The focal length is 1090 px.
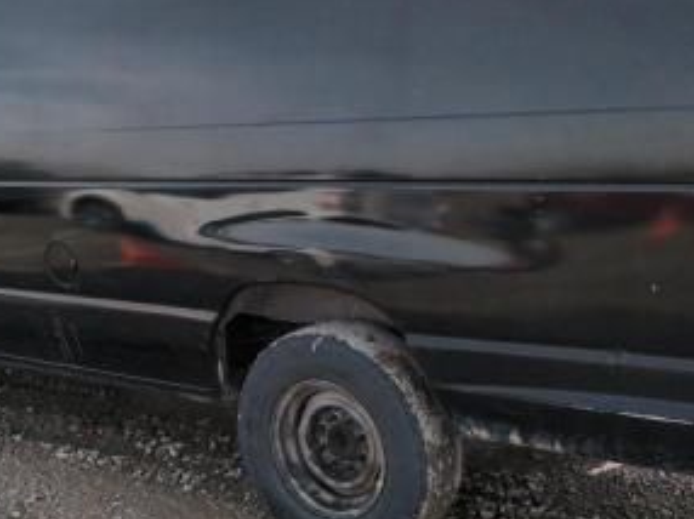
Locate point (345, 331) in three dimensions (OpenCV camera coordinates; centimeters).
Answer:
(0, 23, 347)

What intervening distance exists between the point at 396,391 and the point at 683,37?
132 centimetres

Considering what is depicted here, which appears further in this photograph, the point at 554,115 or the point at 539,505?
the point at 539,505

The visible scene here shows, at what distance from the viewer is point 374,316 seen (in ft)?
11.3

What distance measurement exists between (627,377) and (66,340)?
228 centimetres

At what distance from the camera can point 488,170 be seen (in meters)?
3.08

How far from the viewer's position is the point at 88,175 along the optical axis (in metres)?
3.98

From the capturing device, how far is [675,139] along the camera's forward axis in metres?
2.79

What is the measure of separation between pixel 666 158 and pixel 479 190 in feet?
1.75

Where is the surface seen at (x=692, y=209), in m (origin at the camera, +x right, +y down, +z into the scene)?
(0.87, -0.13, 2.79)

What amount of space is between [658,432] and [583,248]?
1.76 ft

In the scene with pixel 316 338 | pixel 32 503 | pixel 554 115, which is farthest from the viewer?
pixel 32 503

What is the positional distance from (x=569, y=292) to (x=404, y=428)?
0.69 metres

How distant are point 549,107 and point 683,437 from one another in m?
0.95

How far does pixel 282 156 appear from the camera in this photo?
3482 mm

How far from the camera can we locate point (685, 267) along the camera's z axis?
284 centimetres

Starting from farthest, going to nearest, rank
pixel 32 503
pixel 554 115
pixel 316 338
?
pixel 32 503
pixel 316 338
pixel 554 115

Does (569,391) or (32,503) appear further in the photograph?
(32,503)

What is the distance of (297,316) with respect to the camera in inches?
144

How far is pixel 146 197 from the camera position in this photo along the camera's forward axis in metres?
3.82

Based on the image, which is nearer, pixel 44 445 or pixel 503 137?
pixel 503 137

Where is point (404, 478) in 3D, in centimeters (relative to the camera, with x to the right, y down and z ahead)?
(17, 68, 338)

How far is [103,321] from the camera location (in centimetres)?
412
